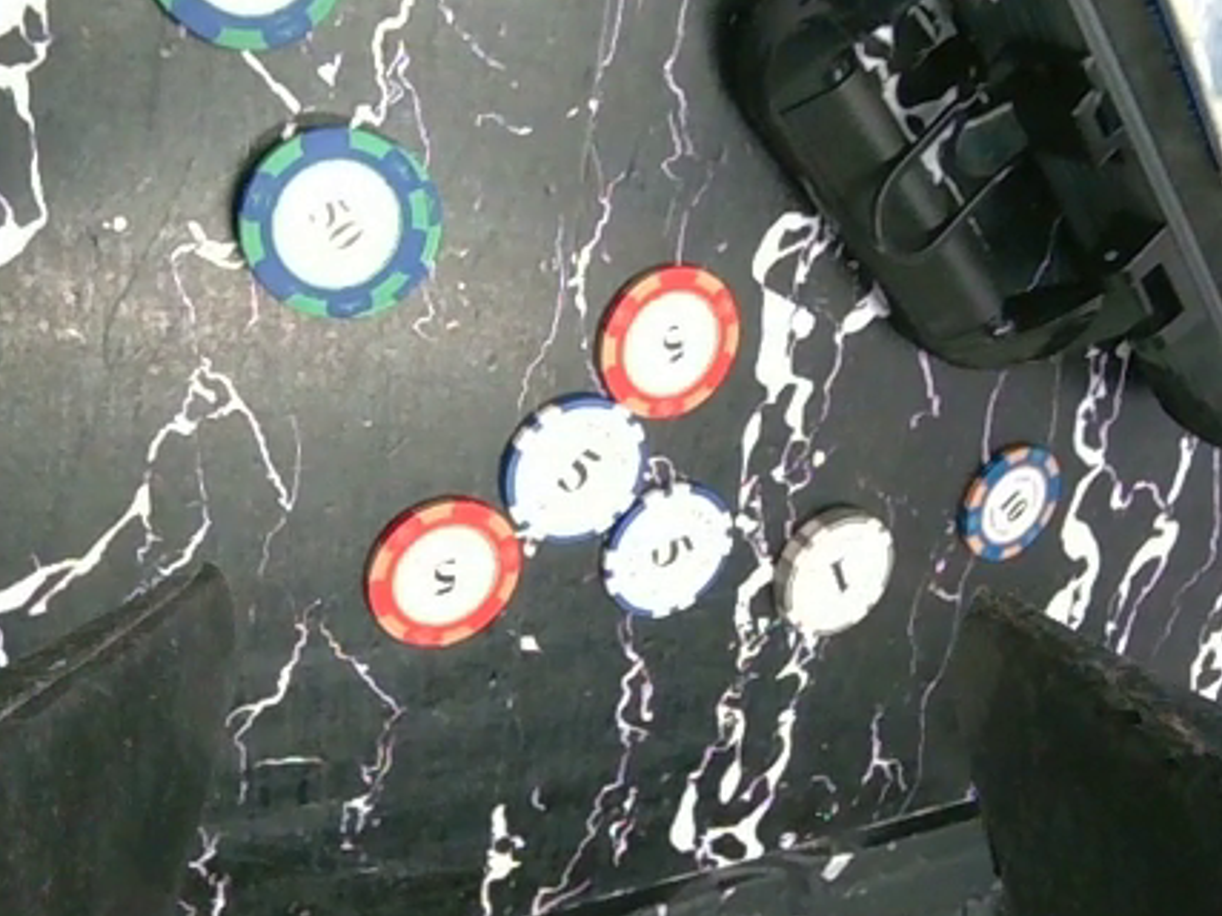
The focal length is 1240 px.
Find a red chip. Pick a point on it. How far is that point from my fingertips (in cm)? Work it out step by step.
Where the fingertips would meet: at (584, 592), depth: about 14.9 cm
Red chip: at (673, 330), depth: about 31.1 cm
Ahead = object depth - fingertip depth = 31.1 - 14.9 = 16.2 cm
Right of the fingertips: about 2.0 cm
Down from the fingertips: about -4.6 cm
Distance = sqrt(ahead^2 + right^2 + down^2) = sqrt(16.2^2 + 2.0^2 + (-4.6)^2) = 17.0 cm
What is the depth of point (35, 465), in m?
0.252
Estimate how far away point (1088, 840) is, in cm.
10.6
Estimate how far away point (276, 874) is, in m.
0.321
